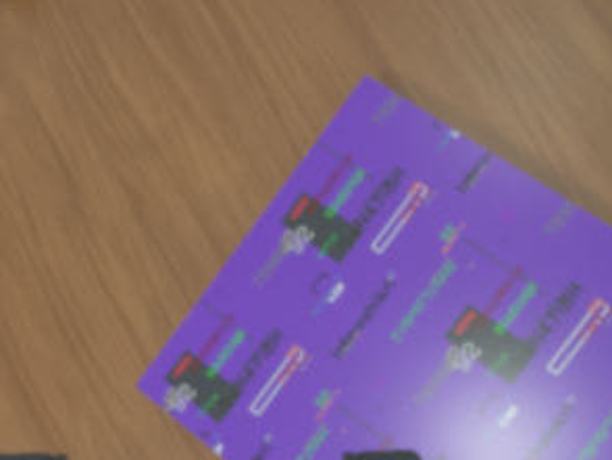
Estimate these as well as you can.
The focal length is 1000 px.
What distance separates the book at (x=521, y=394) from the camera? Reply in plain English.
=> The book at (x=521, y=394) has a depth from the camera of 15.9 inches.
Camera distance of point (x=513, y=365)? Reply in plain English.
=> In camera coordinates, point (x=513, y=365) has a depth of 16.0 inches.
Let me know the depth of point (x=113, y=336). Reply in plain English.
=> The distance between the lens and point (x=113, y=336) is 17.9 inches.
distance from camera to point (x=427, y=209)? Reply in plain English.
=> The range from the camera to point (x=427, y=209) is 16.9 inches.
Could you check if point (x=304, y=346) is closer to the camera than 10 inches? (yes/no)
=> no
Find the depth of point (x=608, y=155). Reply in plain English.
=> The distance between the camera and point (x=608, y=155) comes out to 17.0 inches.
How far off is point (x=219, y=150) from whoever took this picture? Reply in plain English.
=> Point (x=219, y=150) appears at a camera distance of 18.3 inches.
